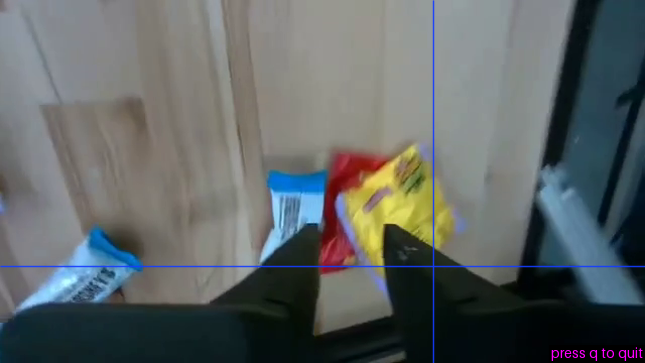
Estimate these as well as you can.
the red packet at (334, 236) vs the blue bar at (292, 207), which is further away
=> the red packet
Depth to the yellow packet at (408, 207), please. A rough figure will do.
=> around 21 cm
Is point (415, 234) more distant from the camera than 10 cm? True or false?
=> true
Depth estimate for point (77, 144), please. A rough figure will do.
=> around 16 cm
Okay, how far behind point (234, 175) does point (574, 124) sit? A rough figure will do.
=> around 7 cm
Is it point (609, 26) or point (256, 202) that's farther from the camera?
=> point (609, 26)
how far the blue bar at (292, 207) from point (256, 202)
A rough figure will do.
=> around 3 cm
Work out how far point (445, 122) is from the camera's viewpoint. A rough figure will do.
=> around 22 cm
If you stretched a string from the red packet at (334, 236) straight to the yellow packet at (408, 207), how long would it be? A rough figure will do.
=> around 5 cm
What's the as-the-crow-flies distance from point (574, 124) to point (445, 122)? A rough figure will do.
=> around 12 cm
